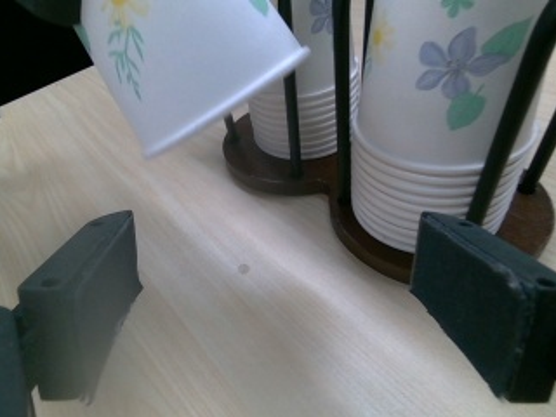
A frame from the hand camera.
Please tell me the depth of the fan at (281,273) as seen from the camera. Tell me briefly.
No fan in view, so I can't say.
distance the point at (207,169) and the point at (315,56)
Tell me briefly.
My estimate is 0.111 m.
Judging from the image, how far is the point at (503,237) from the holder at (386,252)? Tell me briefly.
About 0.054 m.
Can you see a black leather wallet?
nope
